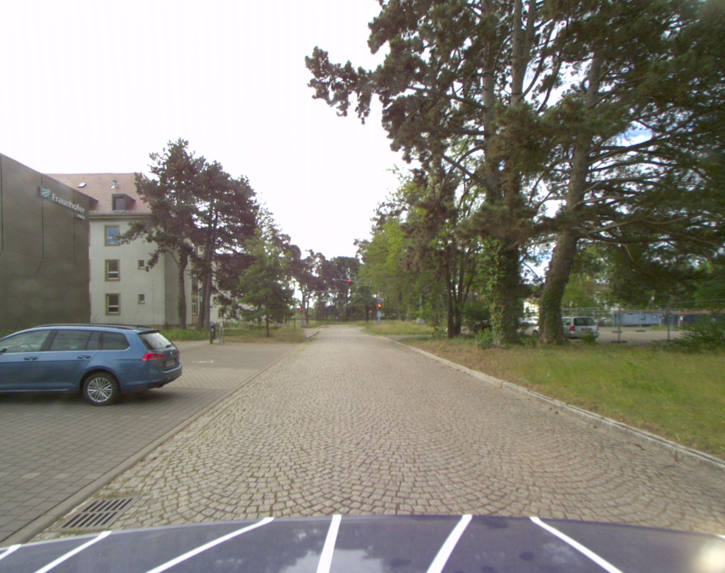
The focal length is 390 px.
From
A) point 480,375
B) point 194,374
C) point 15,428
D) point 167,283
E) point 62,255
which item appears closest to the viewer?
point 15,428

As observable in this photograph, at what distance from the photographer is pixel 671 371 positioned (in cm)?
893

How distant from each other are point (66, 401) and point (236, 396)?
3231 mm

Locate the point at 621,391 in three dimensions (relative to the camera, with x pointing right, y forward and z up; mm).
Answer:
(4731, 7267, -1958)

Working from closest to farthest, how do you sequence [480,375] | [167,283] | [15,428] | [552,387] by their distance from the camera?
[15,428] < [552,387] < [480,375] < [167,283]

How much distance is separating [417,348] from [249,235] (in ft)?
81.6

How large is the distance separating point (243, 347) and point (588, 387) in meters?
18.3

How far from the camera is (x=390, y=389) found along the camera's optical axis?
8807 millimetres

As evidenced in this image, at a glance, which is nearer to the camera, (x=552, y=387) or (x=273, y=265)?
(x=552, y=387)

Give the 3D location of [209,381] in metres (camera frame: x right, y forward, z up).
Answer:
(-4.29, 10.26, -2.65)

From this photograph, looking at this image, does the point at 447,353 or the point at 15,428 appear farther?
the point at 447,353

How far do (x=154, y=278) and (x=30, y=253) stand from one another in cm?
1701

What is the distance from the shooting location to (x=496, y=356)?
12738 millimetres

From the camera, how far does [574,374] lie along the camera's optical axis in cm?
819

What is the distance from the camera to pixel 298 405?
733 centimetres

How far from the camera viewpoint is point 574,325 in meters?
20.9

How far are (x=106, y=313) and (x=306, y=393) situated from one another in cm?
3756

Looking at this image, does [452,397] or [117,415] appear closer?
[117,415]

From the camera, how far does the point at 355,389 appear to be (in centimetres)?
885

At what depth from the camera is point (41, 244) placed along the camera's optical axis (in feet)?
71.2

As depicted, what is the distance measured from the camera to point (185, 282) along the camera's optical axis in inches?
1386

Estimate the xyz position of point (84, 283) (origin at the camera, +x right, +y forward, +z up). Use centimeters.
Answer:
(-1914, 2538, 15)

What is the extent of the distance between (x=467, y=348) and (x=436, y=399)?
872 cm
